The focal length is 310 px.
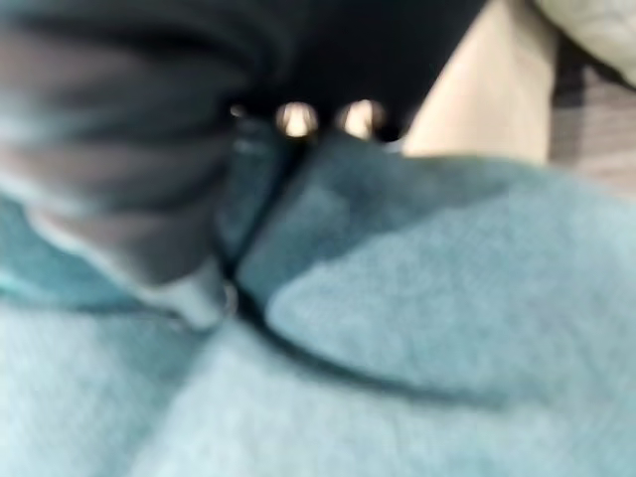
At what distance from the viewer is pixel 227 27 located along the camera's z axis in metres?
0.049

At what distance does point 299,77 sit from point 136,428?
10.7cm

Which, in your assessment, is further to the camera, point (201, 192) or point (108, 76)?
point (201, 192)

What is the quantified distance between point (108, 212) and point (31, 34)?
0.029m

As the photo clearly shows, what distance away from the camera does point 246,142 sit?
96 mm

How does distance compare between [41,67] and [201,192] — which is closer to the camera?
[41,67]

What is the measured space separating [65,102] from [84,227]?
2.5cm

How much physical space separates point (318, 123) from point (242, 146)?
0.078ft

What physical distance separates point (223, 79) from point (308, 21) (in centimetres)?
2.9

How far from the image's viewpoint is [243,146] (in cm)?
9.6

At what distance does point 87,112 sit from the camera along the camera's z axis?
0.046 meters

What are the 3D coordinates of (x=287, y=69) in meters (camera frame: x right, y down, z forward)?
(-0.004, -0.044, 0.076)

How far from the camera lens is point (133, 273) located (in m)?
0.071

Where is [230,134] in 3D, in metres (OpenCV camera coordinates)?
(-0.016, -0.025, 0.067)

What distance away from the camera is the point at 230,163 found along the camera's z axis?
2.90 inches

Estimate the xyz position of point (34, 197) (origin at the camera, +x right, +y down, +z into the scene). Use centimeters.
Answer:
(-4.7, -1.0, 5.5)

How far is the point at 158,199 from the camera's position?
6.2 cm

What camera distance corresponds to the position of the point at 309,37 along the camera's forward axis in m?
0.078

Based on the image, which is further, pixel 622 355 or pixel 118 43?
pixel 622 355

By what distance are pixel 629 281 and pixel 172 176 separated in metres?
0.127

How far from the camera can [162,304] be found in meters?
0.081
